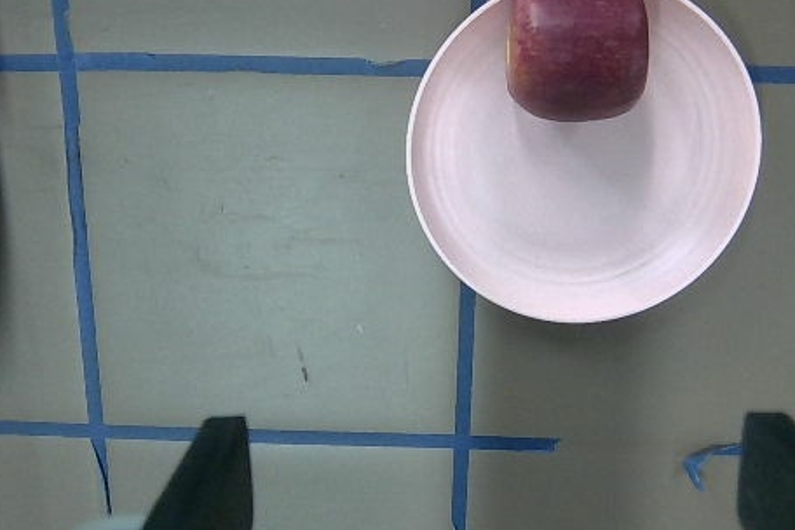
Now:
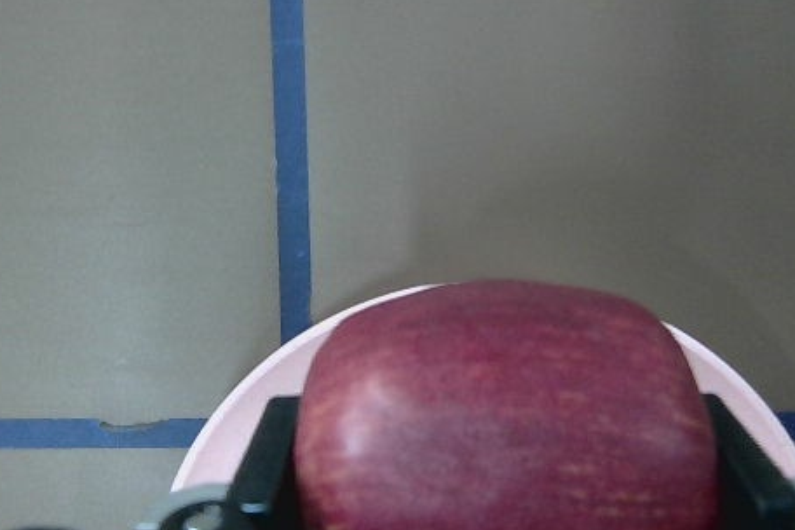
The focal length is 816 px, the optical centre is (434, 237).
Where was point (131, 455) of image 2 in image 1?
[384, 80]
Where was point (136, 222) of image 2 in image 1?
out of view
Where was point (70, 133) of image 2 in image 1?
out of view
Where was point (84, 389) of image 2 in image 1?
[360, 40]
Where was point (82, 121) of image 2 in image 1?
out of view
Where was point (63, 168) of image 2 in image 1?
out of view
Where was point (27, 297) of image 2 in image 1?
out of view
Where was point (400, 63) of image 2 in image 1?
out of view
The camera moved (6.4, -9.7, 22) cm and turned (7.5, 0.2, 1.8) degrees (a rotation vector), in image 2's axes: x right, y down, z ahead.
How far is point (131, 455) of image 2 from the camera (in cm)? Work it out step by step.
Same point in image 1: (384, 80)
Lens distortion: small
With the camera's turn undone = (384, 80) rotated by (-7.5, -0.2, -1.8) degrees = (379, 190)
Parallax in y = 190 - 455 = -265 px
Pixels from centre = 190 - 237 = -47 px
Depth = (focal length × move down - pixels from centre × move ahead) / parallax = (816 × (-9.7) - (-47) × 22) / (-265) = (-7915.2 - (-1034)) / (-265) = -6881.2 / (-265) = 26.0 cm
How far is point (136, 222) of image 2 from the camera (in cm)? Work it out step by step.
Same point in image 1: out of view, so can't triangulate
Depth ≈ 25.2 cm
